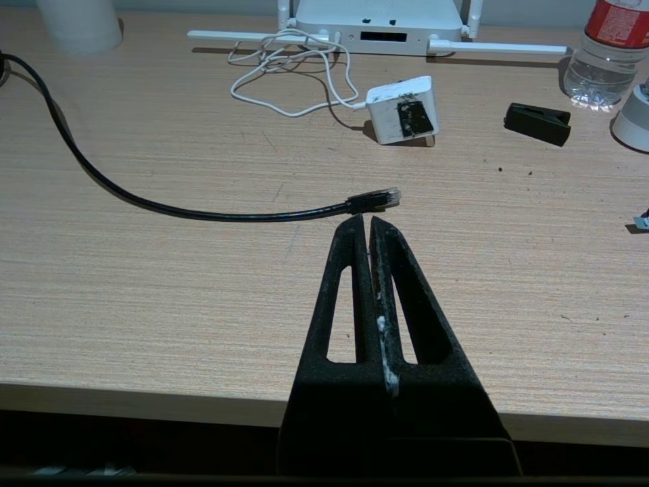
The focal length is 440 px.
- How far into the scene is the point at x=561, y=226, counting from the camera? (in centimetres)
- Its depth is about 32.3 centimetres.
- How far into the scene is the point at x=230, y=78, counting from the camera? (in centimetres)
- Its depth is about 48.0 centimetres.
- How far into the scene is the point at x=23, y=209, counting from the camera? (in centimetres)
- Its depth is about 33.2 centimetres.
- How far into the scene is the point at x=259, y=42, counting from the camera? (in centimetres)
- Its depth is about 52.1 centimetres.
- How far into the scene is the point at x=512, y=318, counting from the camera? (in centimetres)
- Its depth is about 26.5 centimetres.
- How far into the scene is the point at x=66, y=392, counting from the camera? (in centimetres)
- Its depth is about 23.6 centimetres.
